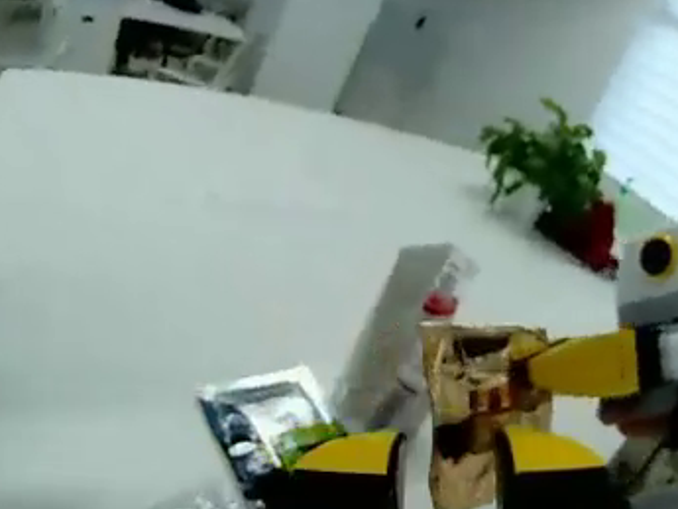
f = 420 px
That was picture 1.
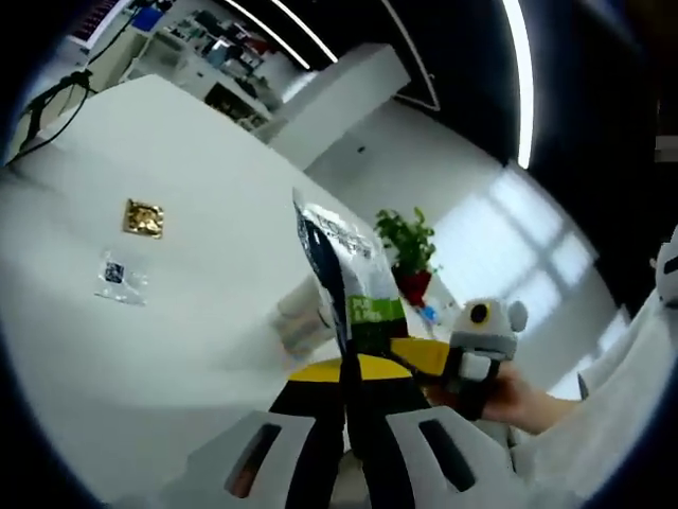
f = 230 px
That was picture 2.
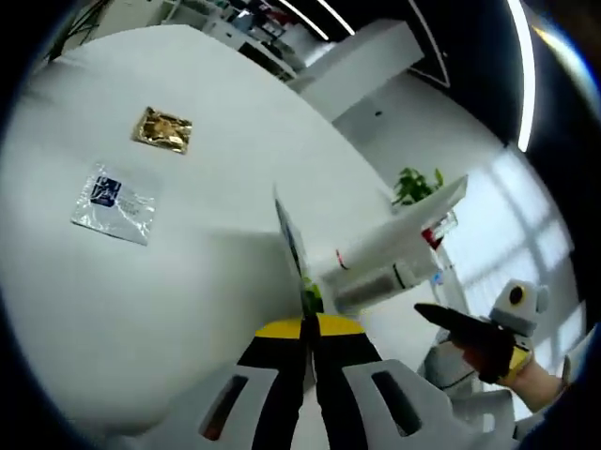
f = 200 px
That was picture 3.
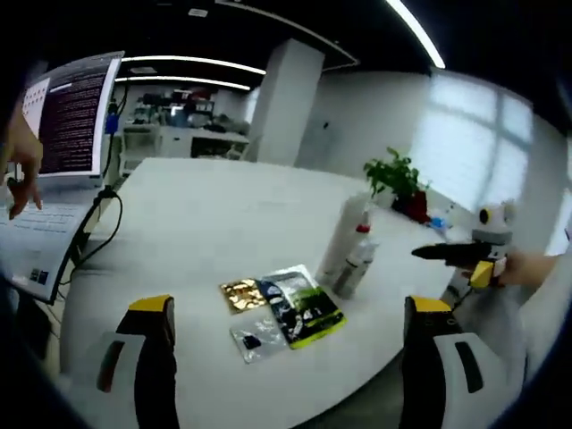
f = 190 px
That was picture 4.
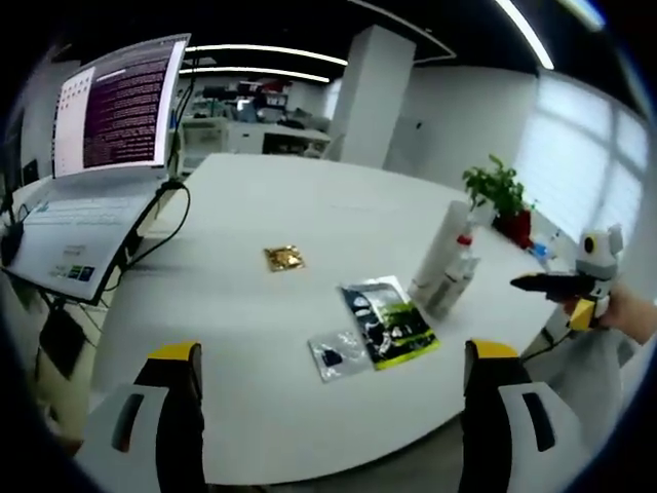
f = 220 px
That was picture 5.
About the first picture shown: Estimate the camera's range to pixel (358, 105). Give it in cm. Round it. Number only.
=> 378
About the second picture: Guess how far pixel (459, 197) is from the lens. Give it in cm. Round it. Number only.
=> 244
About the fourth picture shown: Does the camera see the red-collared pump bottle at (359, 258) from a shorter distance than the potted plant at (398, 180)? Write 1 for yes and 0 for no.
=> 1
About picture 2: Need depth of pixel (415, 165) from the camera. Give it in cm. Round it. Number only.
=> 285
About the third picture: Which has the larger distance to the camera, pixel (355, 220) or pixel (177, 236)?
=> pixel (355, 220)
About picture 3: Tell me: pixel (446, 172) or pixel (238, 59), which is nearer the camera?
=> pixel (238, 59)
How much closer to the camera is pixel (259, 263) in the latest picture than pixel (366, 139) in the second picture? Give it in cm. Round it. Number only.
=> 305
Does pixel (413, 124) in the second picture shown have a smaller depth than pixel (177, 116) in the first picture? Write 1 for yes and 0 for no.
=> 0
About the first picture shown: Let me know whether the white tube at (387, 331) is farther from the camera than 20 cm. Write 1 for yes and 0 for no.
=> 1
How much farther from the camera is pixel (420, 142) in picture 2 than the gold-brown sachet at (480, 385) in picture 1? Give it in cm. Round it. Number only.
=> 278
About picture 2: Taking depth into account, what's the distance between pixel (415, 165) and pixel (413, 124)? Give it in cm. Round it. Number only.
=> 85
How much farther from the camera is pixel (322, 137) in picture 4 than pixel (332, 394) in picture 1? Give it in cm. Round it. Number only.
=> 309
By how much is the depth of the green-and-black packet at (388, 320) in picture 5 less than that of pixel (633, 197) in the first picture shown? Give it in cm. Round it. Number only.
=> 166
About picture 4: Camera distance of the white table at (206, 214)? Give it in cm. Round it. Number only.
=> 49
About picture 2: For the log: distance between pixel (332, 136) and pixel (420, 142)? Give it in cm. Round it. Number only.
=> 129
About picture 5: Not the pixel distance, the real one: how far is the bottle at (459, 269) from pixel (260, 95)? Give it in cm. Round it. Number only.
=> 543
